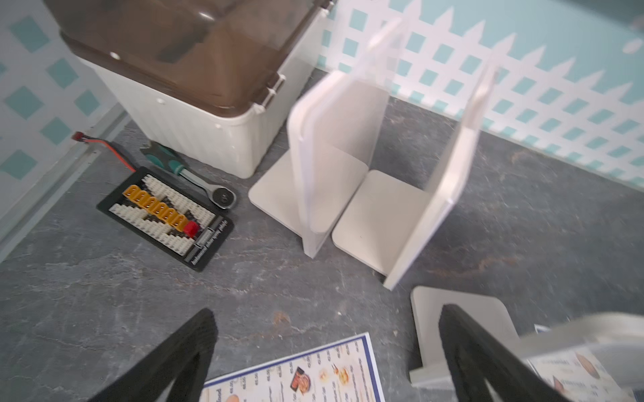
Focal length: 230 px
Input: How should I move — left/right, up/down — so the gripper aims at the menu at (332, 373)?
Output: 0.01m to the right, then 0.20m down.
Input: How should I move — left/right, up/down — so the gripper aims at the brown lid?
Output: 0.08m to the left, then 0.10m up.
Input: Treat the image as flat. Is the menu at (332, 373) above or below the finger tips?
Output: Below.
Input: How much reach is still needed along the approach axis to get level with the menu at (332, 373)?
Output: 0.08m.
